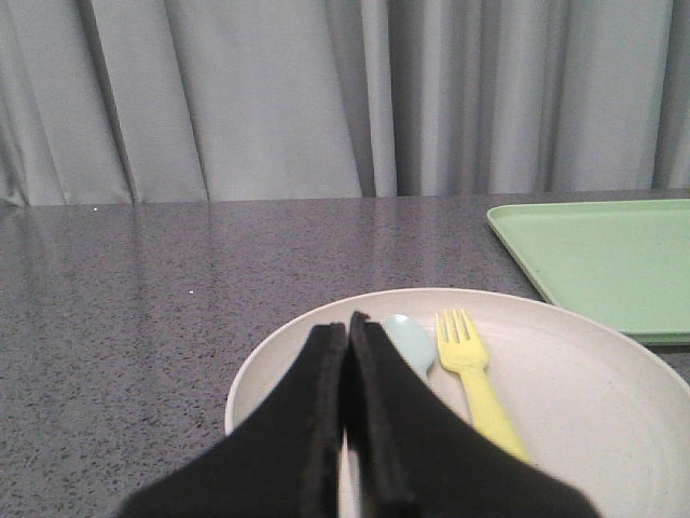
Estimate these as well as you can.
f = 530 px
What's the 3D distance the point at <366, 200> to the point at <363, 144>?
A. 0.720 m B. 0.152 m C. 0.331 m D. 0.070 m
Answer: D
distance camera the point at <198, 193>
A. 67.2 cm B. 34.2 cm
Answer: A
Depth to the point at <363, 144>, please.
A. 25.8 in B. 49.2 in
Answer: A
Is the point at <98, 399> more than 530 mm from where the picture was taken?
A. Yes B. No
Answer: B
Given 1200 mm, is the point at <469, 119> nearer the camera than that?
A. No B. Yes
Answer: B
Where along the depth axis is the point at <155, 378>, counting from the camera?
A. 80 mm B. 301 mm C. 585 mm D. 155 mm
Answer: B
